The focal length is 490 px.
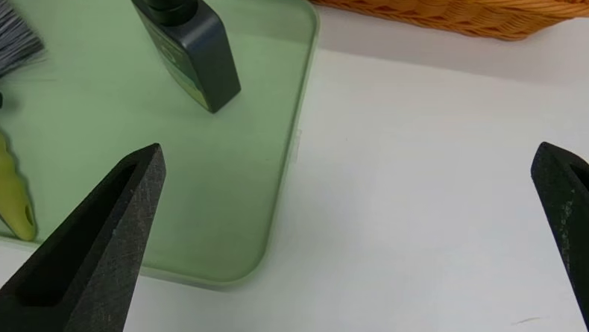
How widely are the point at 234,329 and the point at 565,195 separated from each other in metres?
0.29

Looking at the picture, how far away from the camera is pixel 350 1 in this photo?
43.5 cm

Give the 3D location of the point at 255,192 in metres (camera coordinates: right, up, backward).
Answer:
(-0.031, -0.021, -0.391)

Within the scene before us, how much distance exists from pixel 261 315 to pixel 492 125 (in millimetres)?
247

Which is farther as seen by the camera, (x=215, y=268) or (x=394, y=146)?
(x=394, y=146)

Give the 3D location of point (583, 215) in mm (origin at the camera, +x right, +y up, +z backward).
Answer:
(58, -10, -95)

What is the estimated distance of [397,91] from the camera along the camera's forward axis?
0.42m

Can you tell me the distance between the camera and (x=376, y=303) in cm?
35.8

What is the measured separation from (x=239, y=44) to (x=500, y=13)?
0.22m

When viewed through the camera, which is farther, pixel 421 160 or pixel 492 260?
pixel 421 160

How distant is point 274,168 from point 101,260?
316 millimetres

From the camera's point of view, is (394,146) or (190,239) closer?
(190,239)

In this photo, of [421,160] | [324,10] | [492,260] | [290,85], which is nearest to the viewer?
[492,260]

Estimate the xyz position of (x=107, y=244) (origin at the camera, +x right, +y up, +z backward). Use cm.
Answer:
(-3.3, -1.4, -8.5)

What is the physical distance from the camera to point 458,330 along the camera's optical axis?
0.35m

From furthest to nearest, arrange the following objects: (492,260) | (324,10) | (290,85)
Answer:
(324,10) → (290,85) → (492,260)

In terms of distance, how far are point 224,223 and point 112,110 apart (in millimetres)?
144

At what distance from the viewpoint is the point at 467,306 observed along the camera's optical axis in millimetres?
355

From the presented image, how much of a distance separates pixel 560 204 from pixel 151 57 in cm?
39.8

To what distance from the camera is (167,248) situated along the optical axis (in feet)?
1.24

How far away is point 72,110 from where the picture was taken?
423 millimetres

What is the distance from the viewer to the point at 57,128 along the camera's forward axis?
0.42 m

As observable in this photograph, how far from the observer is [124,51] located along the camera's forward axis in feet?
1.45
